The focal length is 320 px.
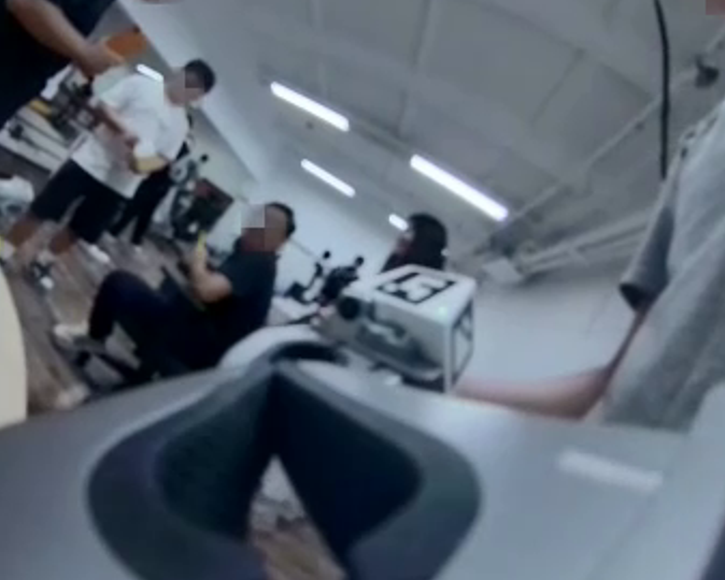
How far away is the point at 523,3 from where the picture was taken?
197.1 cm

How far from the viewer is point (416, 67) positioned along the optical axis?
3144 millimetres

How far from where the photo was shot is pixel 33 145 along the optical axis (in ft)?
6.636

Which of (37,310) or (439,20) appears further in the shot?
(439,20)

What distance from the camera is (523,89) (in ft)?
9.174

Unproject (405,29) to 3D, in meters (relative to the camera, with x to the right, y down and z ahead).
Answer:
(0.603, -2.605, 2.712)

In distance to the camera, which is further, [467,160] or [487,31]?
[467,160]

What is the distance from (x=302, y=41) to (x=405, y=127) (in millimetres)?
1868

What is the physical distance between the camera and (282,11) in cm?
298.5

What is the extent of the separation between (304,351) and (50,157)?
4.043 meters

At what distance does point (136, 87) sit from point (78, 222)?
77.9 cm

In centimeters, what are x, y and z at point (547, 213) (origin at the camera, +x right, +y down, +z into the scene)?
(244.3, -87.3, 411.5)

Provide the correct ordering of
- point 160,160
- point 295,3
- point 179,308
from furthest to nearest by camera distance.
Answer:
point 295,3
point 160,160
point 179,308

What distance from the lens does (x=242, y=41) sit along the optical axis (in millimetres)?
3623

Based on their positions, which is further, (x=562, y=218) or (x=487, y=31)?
(x=562, y=218)

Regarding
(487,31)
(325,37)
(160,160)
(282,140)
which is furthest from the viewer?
(282,140)

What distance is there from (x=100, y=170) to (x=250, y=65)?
428.8 centimetres

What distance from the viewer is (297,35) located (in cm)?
331.8

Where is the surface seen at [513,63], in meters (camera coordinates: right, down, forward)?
(1.552, -1.996, 2.581)

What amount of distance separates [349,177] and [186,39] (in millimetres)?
3625

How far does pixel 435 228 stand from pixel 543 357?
283.1 cm

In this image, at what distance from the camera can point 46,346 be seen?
1086 mm

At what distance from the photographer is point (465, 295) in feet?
0.763
